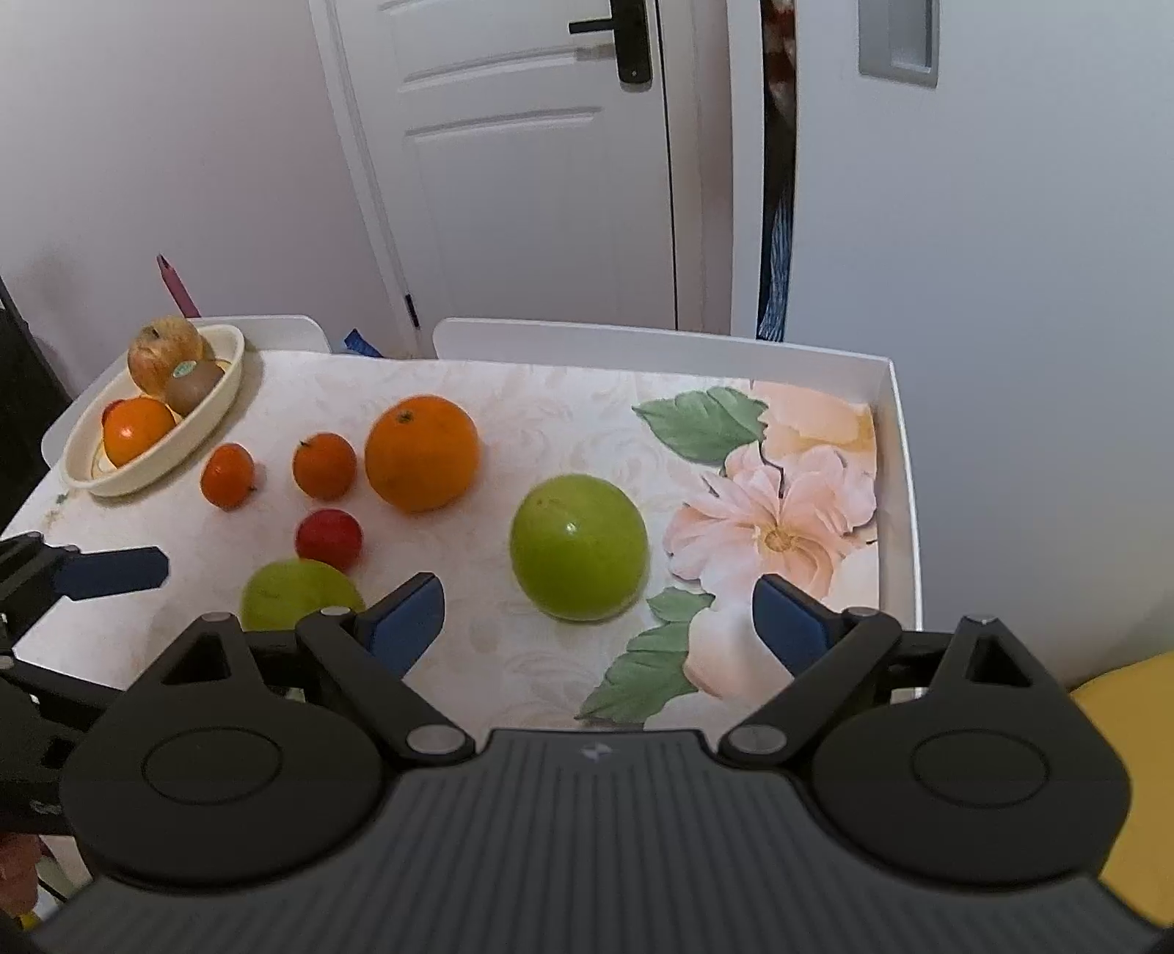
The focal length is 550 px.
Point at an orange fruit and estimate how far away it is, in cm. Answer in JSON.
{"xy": [422, 455], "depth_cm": 24.1}
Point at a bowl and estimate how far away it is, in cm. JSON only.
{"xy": [136, 475], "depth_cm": 27.6}
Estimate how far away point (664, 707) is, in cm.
18.1
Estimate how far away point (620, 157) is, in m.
1.02
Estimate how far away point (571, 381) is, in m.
0.32
